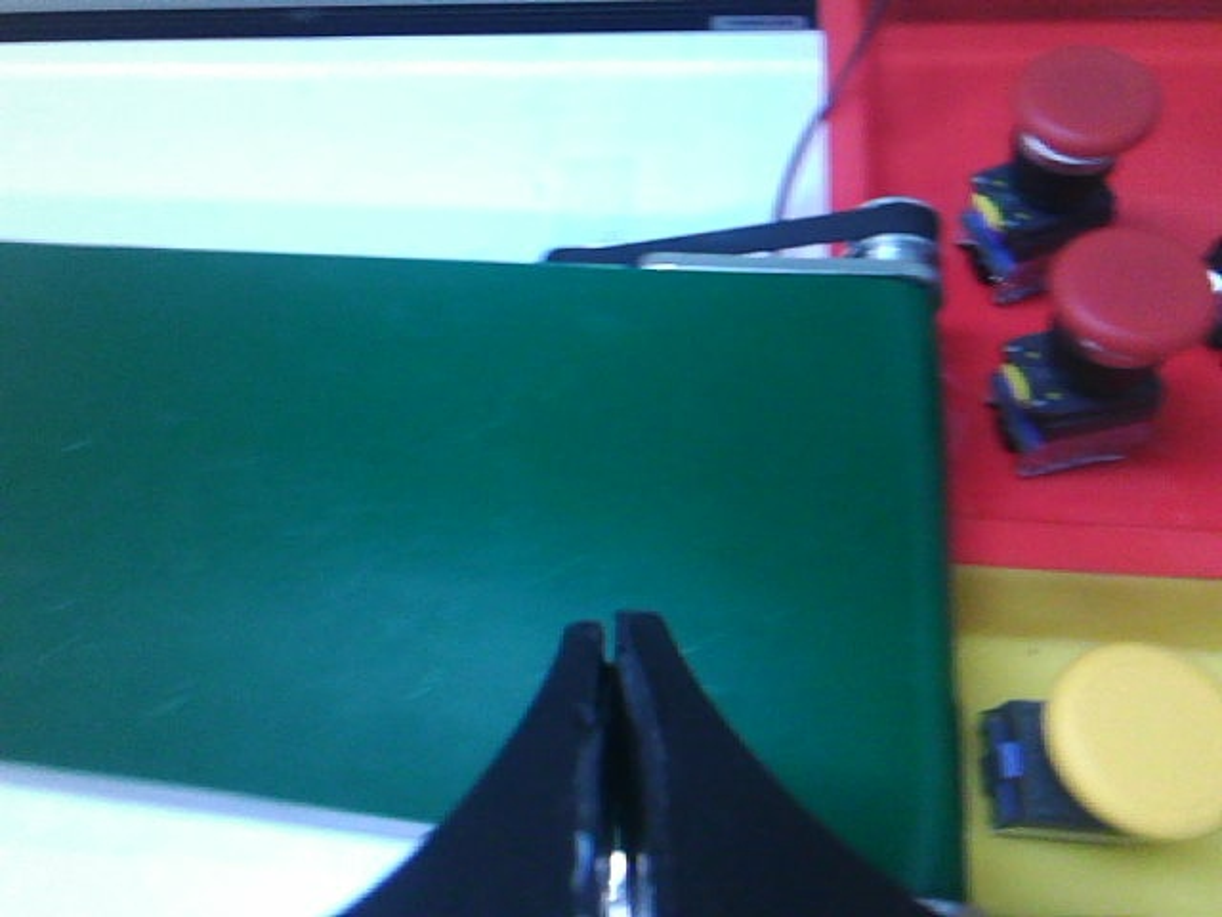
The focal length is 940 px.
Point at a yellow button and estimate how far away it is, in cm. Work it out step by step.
Location: (1135, 711)
Edge pixels: (1133, 644), (1133, 833)
Size in the image = 833 − 644 = 189 px
Real size ≈ 3.6 cm
Depth = focal length × real size ÷ size in the image = 940 × 3.6 ÷ 189 = 17.9 cm
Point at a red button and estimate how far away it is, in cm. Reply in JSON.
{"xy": [1089, 100], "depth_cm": 25.6}
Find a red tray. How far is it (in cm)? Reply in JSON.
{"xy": [923, 119], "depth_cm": 35.9}
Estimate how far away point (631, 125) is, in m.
0.378
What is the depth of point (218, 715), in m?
0.214
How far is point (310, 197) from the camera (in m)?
0.378
